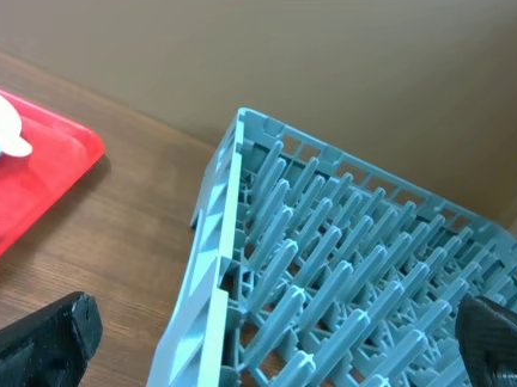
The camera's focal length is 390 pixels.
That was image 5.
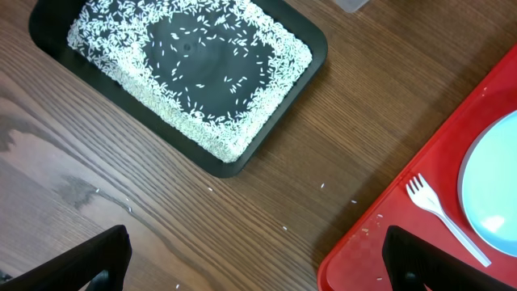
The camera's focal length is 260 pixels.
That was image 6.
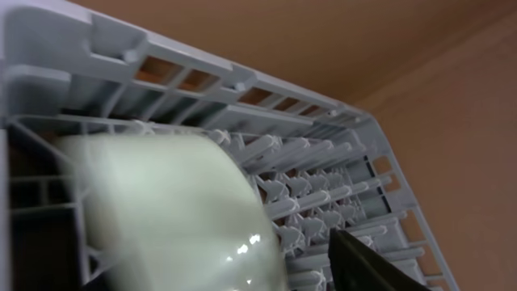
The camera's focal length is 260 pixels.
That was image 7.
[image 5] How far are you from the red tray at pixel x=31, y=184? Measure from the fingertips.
0.349m
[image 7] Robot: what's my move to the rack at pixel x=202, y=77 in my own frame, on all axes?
Left: 0.043m, up: 0.034m and forward: 0.136m
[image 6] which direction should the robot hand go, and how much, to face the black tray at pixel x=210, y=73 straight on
Left: 0.056m and up: 0.014m
